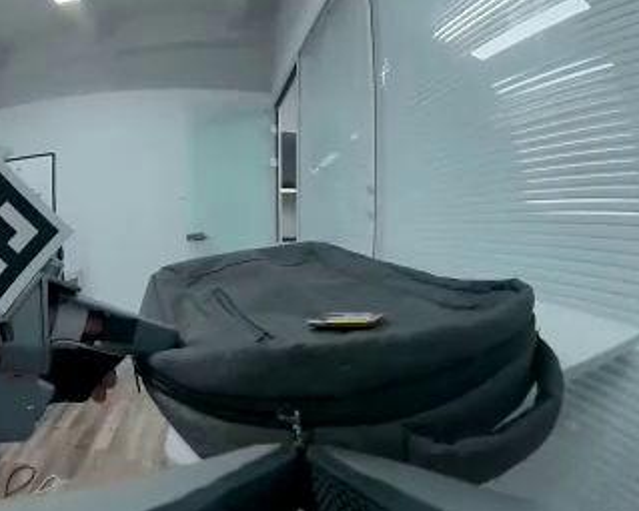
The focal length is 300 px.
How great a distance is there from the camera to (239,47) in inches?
119.03

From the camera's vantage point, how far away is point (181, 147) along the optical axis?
2.91 meters

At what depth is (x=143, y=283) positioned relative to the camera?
9.318ft

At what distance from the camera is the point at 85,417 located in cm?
142.9

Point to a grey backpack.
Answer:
(343,337)

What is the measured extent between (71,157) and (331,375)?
3684 millimetres

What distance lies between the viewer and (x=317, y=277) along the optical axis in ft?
1.44

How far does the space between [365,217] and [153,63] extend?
3.11m

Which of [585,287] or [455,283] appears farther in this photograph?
[585,287]

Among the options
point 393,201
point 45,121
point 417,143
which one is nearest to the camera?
point 417,143

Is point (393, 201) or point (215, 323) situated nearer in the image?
point (215, 323)

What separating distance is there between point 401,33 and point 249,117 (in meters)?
2.47

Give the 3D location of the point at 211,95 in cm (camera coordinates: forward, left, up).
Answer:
(297.5, 112.1, 172.8)

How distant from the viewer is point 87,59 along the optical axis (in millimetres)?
2523

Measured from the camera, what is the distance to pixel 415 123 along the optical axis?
37.18 inches

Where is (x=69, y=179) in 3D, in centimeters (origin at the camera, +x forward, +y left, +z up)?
(254.7, 253.6, 85.7)

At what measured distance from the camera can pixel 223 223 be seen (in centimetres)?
308.1

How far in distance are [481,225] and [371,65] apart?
881 mm
